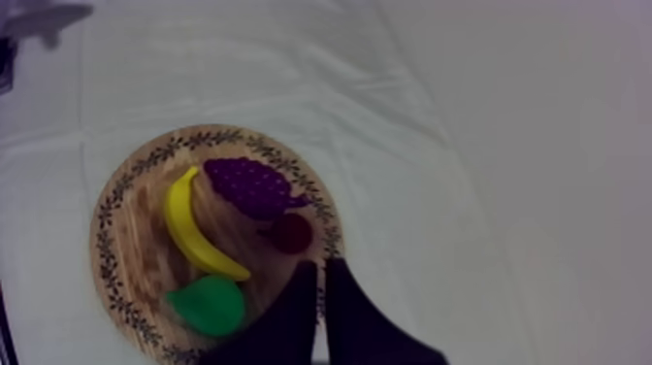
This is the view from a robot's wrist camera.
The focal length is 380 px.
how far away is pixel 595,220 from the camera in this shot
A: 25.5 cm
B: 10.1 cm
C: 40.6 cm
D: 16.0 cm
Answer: C
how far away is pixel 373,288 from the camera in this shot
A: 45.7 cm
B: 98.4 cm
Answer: A
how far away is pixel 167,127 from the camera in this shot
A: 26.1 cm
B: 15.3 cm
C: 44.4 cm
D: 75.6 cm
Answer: C
